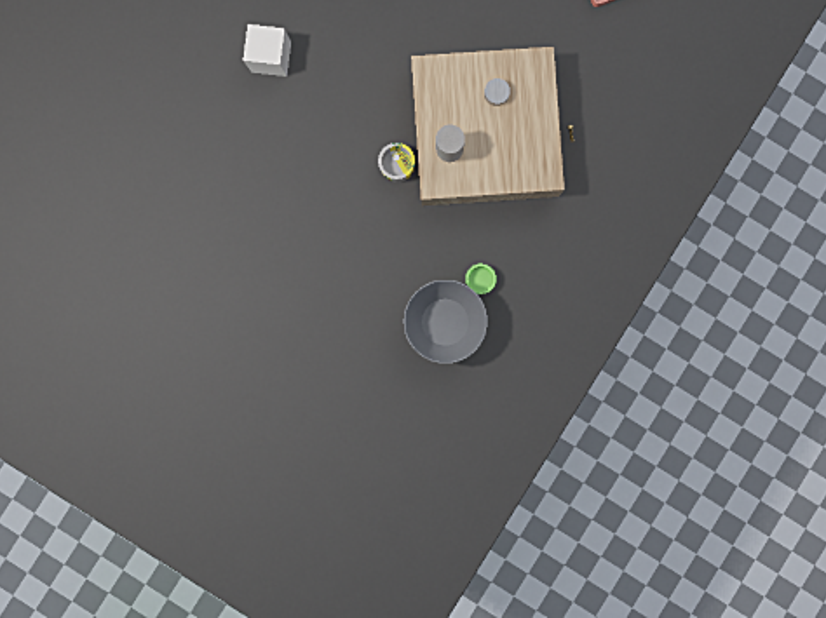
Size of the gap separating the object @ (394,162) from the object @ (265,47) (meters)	0.146
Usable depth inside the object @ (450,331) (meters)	0.041
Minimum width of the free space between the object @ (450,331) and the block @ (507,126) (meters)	0.091
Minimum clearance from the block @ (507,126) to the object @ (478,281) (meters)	0.074
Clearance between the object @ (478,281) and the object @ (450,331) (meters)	0.009
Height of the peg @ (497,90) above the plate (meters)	0.011
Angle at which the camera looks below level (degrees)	87
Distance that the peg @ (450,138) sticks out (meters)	0.045
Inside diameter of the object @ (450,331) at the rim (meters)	0.090
